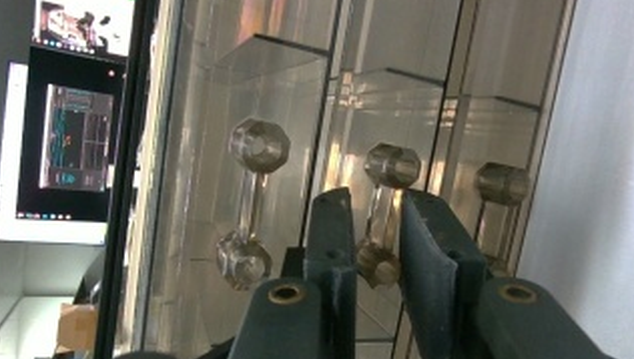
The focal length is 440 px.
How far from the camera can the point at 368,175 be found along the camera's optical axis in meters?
0.094

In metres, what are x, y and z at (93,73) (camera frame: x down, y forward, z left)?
(-0.360, 1.524, 0.756)

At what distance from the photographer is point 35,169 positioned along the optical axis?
1500 millimetres

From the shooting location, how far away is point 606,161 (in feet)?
0.360

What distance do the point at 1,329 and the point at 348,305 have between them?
10.962ft

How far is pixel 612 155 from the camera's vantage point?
4.27 inches

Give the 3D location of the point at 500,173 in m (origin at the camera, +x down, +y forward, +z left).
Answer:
(-0.002, 0.109, -0.047)

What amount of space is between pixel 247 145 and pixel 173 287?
0.031 metres

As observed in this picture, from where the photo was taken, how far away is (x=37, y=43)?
57.93 inches

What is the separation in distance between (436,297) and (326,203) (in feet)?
0.097

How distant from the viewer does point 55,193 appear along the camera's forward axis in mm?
1527

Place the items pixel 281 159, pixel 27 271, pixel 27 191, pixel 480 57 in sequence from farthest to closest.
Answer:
pixel 27 271 → pixel 27 191 → pixel 480 57 → pixel 281 159

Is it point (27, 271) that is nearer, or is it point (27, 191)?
point (27, 191)

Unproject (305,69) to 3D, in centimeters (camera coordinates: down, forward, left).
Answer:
(-2.5, 10.0, 0.2)

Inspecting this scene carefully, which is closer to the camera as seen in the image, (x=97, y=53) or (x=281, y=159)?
(x=281, y=159)

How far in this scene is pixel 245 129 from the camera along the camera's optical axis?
91mm

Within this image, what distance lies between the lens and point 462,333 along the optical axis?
2.82 inches

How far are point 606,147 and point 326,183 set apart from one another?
3.04 inches

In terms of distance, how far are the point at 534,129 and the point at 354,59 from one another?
6.1 centimetres

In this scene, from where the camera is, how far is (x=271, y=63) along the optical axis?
0.316 feet

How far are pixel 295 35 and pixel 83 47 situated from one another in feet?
5.478

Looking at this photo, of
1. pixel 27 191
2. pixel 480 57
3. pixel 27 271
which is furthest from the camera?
pixel 27 271

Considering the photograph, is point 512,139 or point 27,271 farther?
point 27,271
